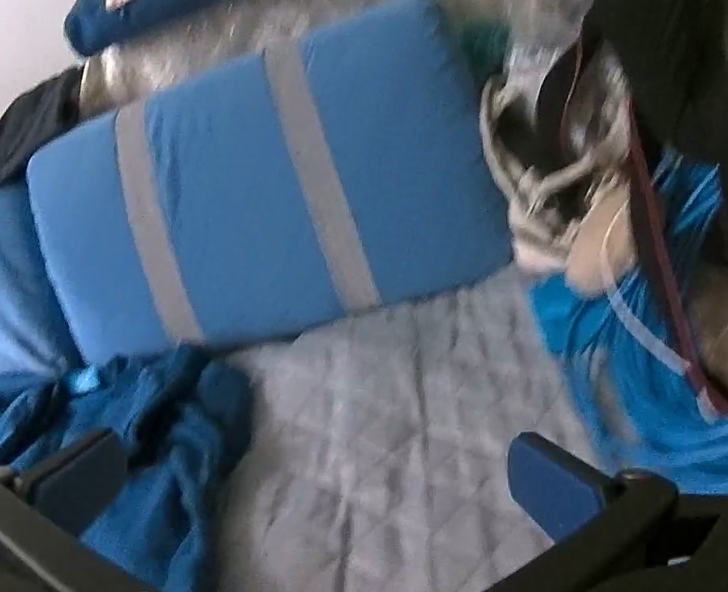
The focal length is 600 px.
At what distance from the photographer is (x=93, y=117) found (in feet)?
2.47

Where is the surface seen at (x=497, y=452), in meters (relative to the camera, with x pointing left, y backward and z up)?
(-0.103, -0.442, -0.119)

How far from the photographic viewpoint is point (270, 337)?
2.308 feet

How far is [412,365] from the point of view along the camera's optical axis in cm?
56.7

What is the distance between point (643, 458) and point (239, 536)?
310mm

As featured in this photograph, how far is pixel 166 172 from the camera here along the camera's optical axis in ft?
2.18

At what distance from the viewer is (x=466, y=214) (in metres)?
0.64

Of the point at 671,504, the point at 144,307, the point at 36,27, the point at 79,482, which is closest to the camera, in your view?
the point at 671,504

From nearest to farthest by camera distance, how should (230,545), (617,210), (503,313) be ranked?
(230,545)
(617,210)
(503,313)

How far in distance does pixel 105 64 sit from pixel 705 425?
0.83m

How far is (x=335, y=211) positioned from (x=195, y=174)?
169 mm

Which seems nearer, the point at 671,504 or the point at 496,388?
the point at 671,504

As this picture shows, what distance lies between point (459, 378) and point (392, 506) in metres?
0.15

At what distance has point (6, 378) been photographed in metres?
0.71

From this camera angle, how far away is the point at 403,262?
662 millimetres

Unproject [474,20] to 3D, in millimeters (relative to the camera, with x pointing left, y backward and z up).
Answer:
(-143, -690, 342)

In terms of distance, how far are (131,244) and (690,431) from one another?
61.9 centimetres

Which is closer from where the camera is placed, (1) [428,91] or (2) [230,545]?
(2) [230,545]

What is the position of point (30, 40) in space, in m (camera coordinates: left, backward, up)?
(0.596, -0.896, 0.465)

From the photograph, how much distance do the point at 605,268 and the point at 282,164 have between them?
358mm

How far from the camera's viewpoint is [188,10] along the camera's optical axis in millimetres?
673

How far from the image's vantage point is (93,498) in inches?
4.16

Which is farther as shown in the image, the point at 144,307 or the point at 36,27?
the point at 36,27
